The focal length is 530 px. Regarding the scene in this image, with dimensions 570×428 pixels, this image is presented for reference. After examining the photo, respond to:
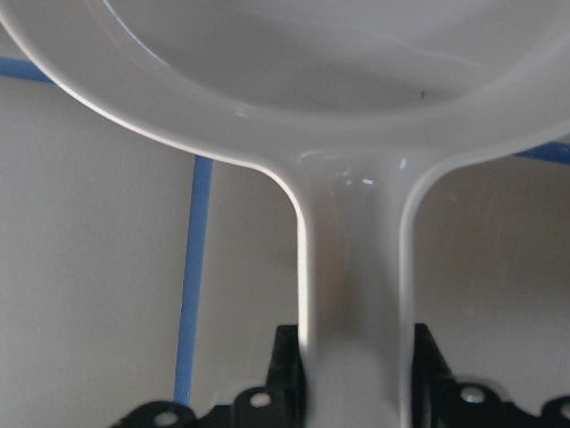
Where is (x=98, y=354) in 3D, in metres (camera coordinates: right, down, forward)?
(-0.111, 0.084, 0.319)

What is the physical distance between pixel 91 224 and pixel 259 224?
96 mm

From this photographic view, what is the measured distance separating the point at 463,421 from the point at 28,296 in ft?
0.94

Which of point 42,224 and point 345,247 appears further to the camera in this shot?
point 42,224

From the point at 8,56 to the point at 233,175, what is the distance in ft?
0.44

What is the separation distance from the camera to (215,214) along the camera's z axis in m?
0.29

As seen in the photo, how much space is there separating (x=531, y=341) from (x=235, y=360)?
16.5 centimetres

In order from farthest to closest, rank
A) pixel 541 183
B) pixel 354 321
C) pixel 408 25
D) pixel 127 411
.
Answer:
1. pixel 127 411
2. pixel 541 183
3. pixel 408 25
4. pixel 354 321

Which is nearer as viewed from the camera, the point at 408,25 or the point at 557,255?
the point at 408,25

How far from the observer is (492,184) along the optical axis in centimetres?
25.7

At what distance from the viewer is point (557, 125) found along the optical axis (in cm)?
14.7

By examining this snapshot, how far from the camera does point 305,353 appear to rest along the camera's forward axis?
0.14 metres

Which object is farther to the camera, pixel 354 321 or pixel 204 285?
pixel 204 285

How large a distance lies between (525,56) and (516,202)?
91mm

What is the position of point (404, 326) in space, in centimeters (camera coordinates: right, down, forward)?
(3.2, 3.0, 13.9)

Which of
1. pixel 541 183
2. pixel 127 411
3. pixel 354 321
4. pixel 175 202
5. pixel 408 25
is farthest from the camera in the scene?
pixel 127 411

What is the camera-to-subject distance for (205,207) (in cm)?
28.8

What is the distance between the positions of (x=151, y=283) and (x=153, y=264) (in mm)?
12

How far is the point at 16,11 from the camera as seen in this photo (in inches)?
6.10

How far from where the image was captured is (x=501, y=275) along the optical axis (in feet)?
0.88

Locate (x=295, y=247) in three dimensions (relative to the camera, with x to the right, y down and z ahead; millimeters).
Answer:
(5, 18, 280)

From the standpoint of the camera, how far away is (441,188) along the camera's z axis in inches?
10.35

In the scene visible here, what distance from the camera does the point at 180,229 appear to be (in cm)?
29.3
